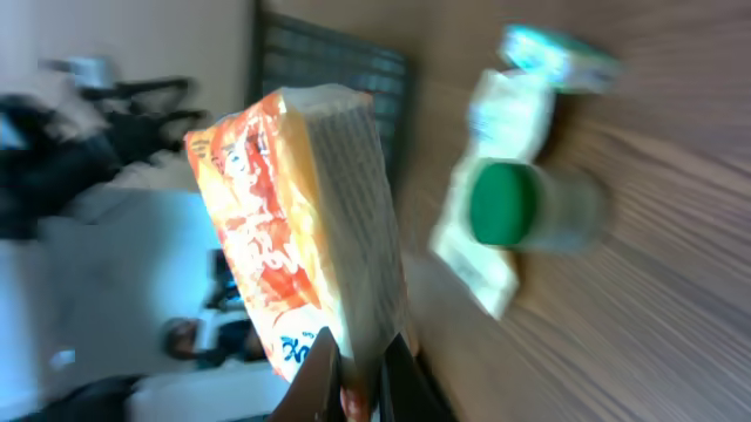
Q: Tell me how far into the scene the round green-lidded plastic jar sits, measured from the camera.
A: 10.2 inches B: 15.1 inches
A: A
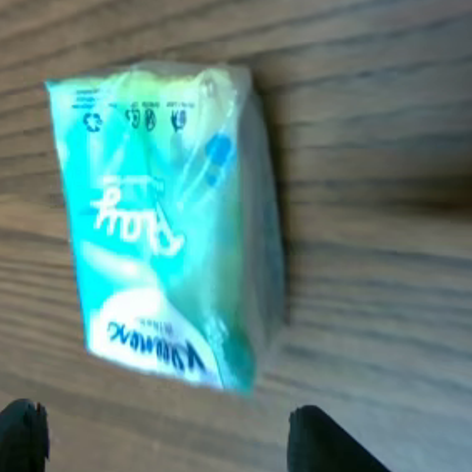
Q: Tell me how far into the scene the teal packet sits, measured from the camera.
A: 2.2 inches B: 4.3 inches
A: B
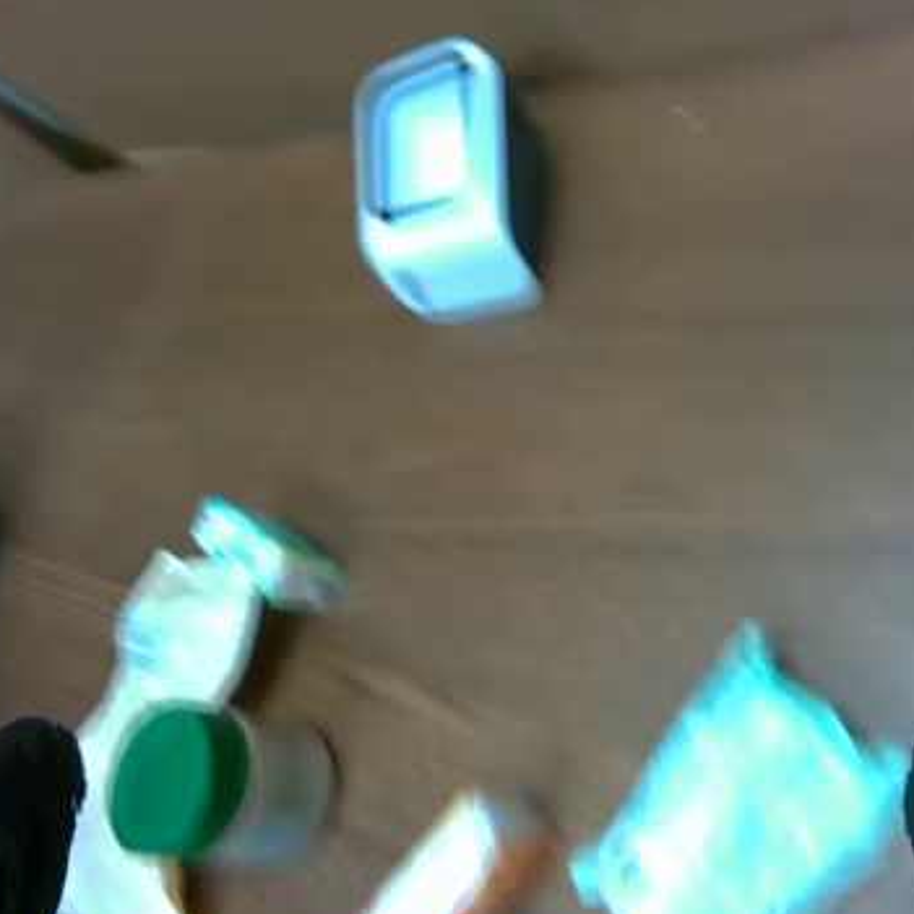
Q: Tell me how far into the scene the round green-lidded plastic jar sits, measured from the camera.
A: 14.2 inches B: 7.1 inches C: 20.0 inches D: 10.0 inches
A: A
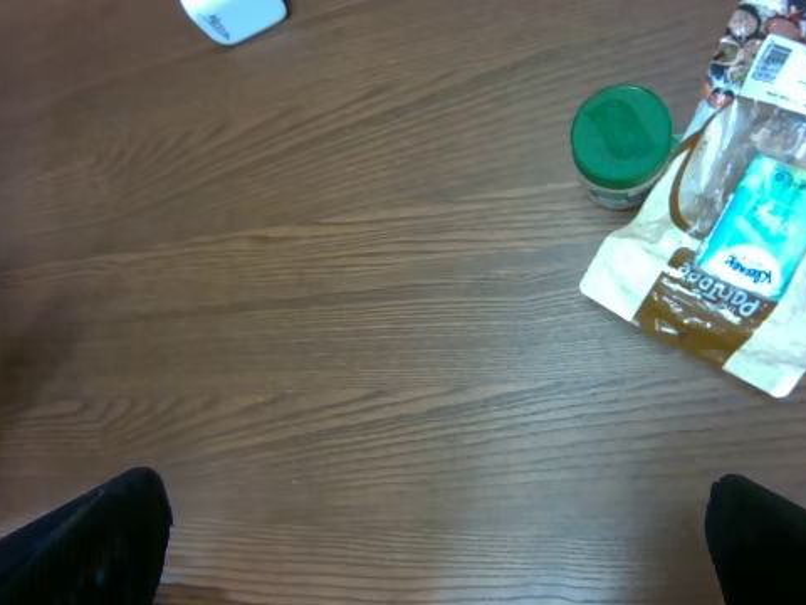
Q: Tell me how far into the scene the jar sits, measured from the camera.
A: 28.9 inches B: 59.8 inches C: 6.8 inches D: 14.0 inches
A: D
